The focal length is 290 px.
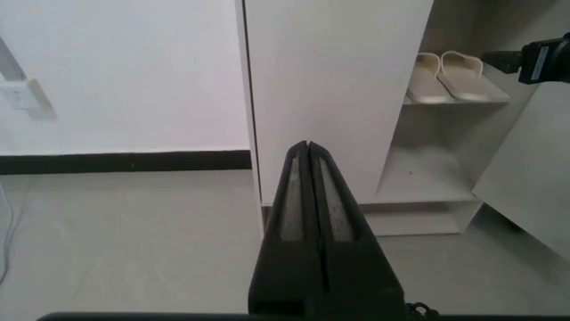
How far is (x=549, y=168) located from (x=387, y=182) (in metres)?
0.225

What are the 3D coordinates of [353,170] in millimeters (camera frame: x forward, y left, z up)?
(450, -108, -11)

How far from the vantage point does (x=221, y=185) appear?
0.677 metres

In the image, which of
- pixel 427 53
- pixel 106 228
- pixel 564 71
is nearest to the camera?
pixel 564 71

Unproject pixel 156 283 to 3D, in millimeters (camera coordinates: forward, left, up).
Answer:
(527, 232, -219)

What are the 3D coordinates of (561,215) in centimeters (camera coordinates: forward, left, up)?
(40.3, -39.3, -7.3)

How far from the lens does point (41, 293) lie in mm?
518

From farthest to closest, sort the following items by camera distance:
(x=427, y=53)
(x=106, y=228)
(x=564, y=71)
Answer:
(x=106, y=228) → (x=427, y=53) → (x=564, y=71)

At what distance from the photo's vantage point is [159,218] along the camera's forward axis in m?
0.618

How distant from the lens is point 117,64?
548mm

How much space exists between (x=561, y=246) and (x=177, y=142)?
0.712 meters

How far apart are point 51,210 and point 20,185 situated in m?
0.130

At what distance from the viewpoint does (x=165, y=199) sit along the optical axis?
2.142 feet

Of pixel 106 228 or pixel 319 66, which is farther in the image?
pixel 106 228

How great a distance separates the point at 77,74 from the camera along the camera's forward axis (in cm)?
55.7

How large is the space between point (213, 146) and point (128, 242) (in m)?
0.264

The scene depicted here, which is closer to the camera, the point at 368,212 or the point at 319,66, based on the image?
the point at 319,66

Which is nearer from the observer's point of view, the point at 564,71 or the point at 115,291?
the point at 564,71

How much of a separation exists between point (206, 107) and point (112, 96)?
0.188 m

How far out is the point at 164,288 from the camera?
52.1 centimetres

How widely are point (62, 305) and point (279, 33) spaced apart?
578mm

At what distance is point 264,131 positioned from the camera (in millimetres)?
391

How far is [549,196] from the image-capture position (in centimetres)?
41.0
